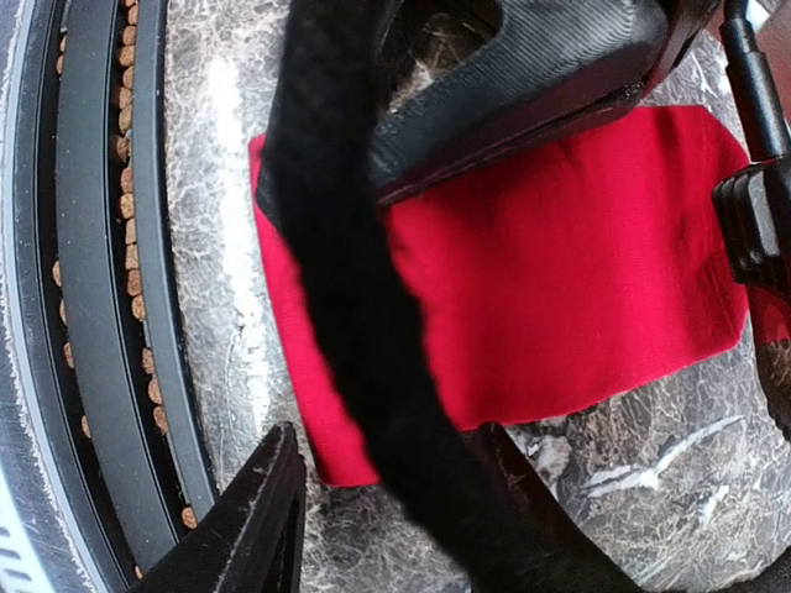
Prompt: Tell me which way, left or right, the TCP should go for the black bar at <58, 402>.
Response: left

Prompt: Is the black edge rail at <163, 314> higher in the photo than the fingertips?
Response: yes

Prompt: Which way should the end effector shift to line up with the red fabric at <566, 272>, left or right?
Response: right

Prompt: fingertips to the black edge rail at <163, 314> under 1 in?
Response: no

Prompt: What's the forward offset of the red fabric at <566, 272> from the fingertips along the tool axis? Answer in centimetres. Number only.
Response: 4

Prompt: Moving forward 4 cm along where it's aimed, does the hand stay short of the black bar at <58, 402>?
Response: no

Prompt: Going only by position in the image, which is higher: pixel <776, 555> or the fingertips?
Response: the fingertips

